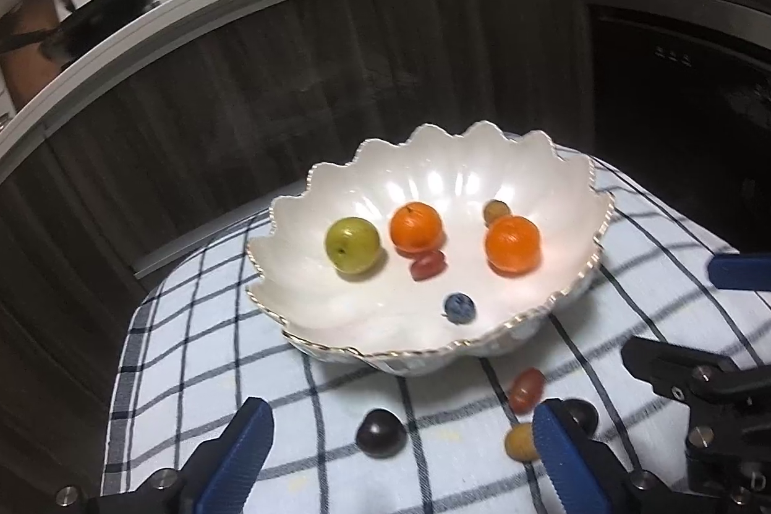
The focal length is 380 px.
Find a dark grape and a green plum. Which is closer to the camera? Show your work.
Dark grape: at (381, 432), depth ≈ 21.1 cm
Green plum: at (352, 245), depth ≈ 30.4 cm
Compare the depths: 21.1 < 30.4
Answer: dark grape
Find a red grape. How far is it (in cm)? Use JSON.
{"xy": [426, 266], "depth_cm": 30.0}
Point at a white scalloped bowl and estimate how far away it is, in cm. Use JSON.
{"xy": [468, 170], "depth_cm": 36.8}
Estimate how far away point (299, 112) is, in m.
0.550
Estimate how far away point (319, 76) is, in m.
0.519
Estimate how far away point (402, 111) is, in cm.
60.4
